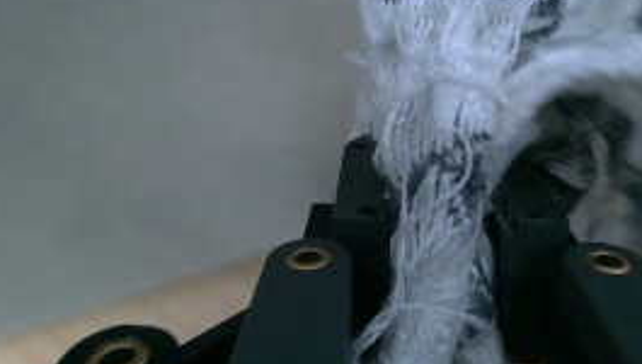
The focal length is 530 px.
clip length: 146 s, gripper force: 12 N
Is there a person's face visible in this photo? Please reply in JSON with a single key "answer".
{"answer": "no"}
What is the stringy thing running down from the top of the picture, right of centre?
It looks like a shaggy white cloth with loose threads and some dark patches.
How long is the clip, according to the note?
146 seconds
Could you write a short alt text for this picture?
A black robotic gripper with brass-coloured rings at its joints holds a bundle of frayed white and dark fabric.
Which is closest to the camera between pixel (640, 192) and the point seen at (90, 64)?
pixel (640, 192)
Camera-to-fluffy white rag seen at (500, 76) range (cm)? Number only.
8.3
